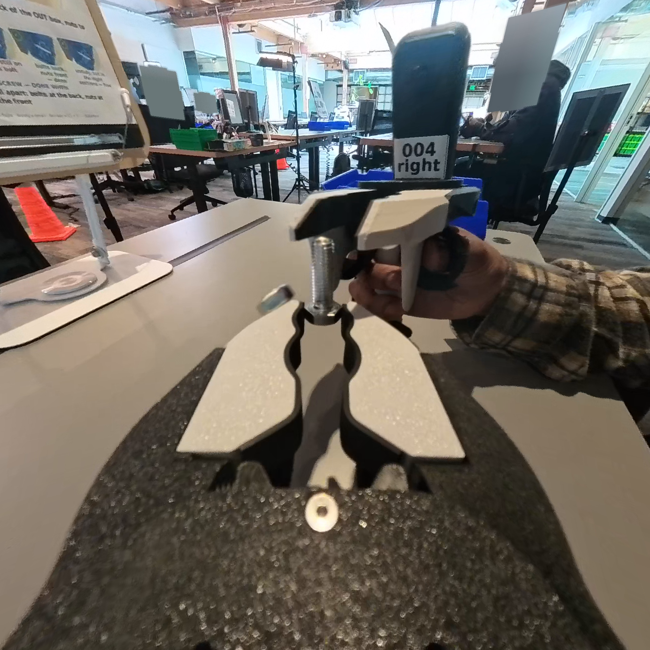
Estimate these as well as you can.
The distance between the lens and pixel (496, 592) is 1.6 inches.
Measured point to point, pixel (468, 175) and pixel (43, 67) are 74.2 inches apart.
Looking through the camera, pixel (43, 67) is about 11.4 inches away.
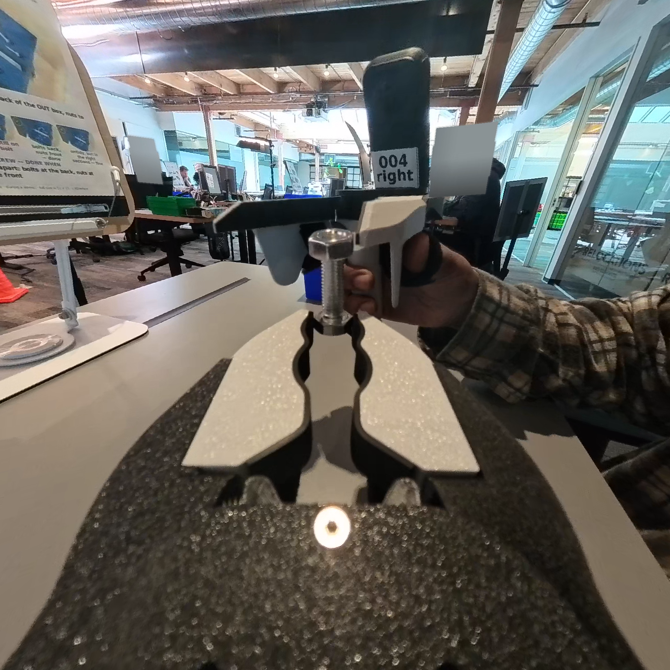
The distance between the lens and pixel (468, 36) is 121.9 inches.
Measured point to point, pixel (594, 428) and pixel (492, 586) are 17.8 inches apart.
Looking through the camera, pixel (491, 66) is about 116.3 inches away.
